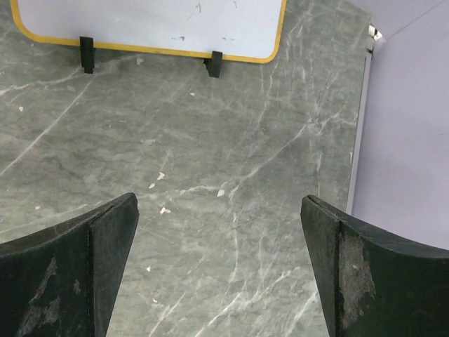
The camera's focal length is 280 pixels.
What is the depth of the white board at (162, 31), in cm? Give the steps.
Physical span ≈ 29.5 cm
Endpoints: (21, 31), (280, 31)
Apparent span = 280 - 21 = 259 px
Depth = focal length * physical span / apparent span = 280 * 29.5 / 259 = 31.9 cm
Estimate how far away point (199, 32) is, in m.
0.333
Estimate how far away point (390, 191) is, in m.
0.402
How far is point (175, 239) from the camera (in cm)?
32.7
